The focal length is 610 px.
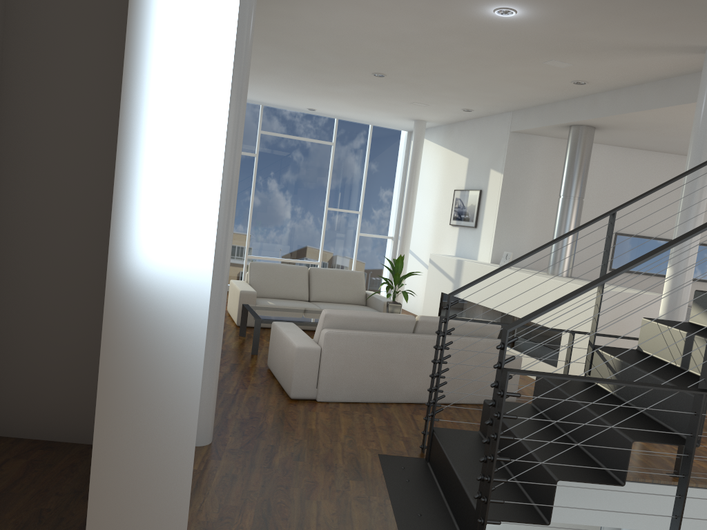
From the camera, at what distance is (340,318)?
3.79 meters

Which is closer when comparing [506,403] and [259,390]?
[506,403]

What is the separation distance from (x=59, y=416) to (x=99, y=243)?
0.79m

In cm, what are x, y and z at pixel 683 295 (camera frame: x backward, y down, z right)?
(-375, 9, 202)

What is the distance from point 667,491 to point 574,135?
334cm

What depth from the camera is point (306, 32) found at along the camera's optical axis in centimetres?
435

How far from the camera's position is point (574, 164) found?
5.47m

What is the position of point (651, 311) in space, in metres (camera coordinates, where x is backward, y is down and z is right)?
(-4.61, 0.23, 2.24)

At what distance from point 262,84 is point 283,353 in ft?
11.8

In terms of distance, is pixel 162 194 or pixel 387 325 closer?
pixel 162 194

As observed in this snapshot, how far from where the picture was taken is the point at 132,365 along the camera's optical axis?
2.69 ft

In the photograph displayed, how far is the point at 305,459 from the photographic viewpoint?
2.86 metres

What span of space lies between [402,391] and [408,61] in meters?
2.59

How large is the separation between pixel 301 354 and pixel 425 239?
14.5ft

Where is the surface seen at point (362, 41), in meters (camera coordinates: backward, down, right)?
(-4.42, -1.73, 0.07)

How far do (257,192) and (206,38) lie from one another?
23.8 ft

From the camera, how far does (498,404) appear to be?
6.79 ft

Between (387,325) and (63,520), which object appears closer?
(63,520)

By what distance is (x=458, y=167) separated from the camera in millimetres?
7153

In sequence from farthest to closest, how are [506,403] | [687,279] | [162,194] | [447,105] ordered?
[447,105]
[687,279]
[506,403]
[162,194]

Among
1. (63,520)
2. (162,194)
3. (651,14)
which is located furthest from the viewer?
(651,14)

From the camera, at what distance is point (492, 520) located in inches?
82.3

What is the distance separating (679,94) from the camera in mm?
4293
